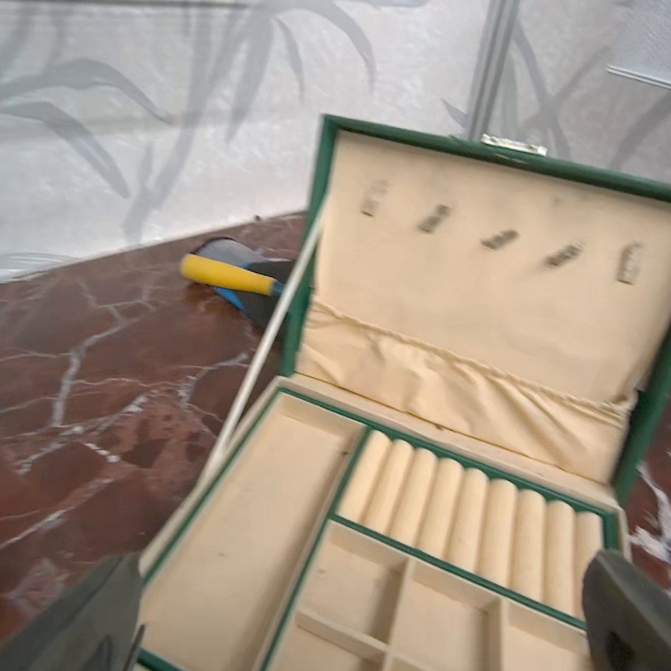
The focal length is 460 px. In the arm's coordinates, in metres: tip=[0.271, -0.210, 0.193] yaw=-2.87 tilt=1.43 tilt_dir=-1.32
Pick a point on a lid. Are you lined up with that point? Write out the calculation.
Lid: pixel (503, 297)
Going straight down, the gripper lands: below the picture
Offset right in the picture ~ 0.100 m
Offset up in the picture ~ 0.193 m
Picture right, in the arm's axes = (cos(yaw), sin(yaw)) = (cos(-2.87), sin(-2.87)) = (-0.963, -0.268)
Picture up, in the arm's axes = (-sin(yaw), cos(yaw)) = (0.268, -0.963)
Move = offset right * picture right + offset up * picture up = 0.100 * (-0.963, -0.268) + 0.193 * (0.268, -0.963) = (-0.045, -0.213) m
Goal = tip + move = (0.271, -0.210) + (-0.045, -0.213) = (0.226, -0.423) m
Distance to move = sqrt((-0.045)**2 + (-0.213)**2) = 0.218 m
Lined up (within 0.02 m)? 0.218 >= 0.02, so no
